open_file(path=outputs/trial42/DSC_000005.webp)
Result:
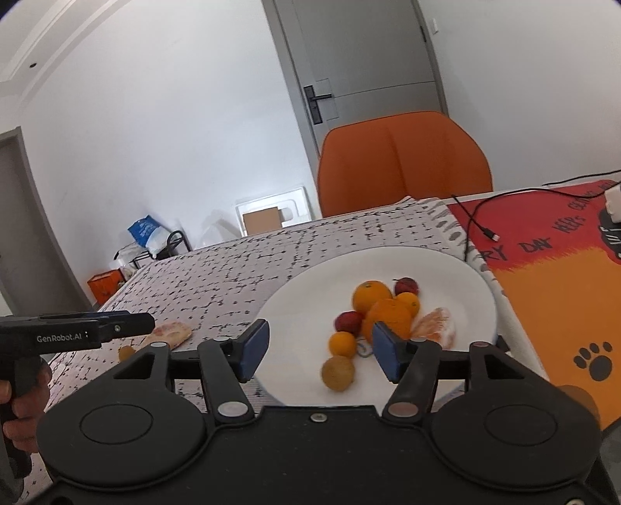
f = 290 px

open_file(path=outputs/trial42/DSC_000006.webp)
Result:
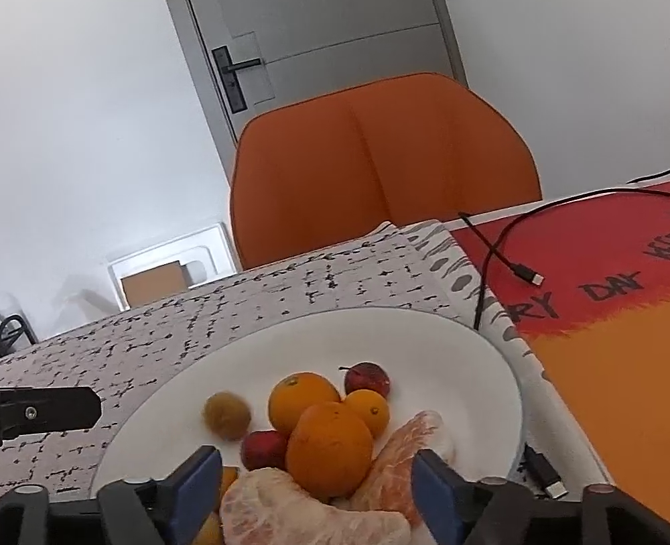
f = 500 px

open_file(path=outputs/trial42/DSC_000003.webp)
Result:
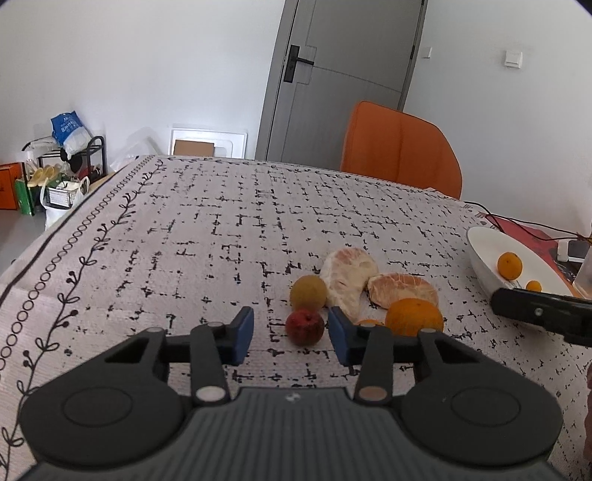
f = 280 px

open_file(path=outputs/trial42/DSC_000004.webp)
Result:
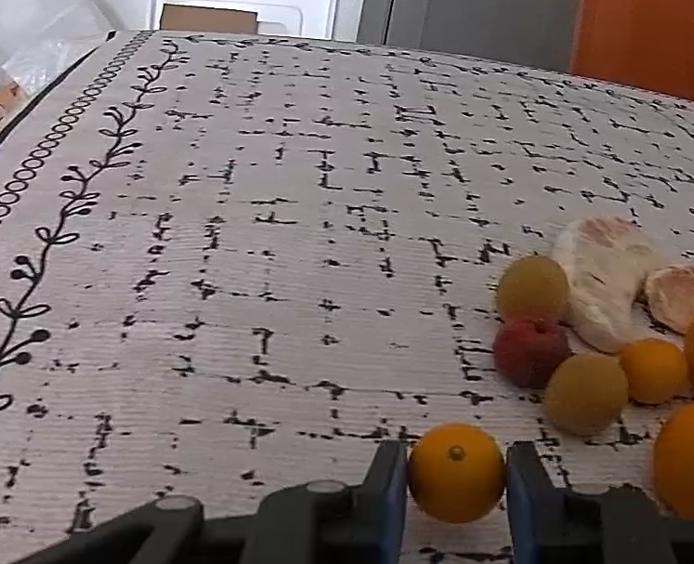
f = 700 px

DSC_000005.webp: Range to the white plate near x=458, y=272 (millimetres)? 244 mm
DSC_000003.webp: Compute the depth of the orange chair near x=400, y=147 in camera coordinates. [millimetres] 805 mm
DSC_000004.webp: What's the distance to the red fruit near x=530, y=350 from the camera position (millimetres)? 215 mm
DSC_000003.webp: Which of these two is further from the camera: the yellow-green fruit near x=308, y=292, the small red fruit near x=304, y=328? The yellow-green fruit
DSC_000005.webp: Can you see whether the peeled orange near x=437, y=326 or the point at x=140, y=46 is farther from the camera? The point at x=140, y=46
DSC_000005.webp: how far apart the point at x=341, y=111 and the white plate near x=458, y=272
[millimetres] 1531 mm
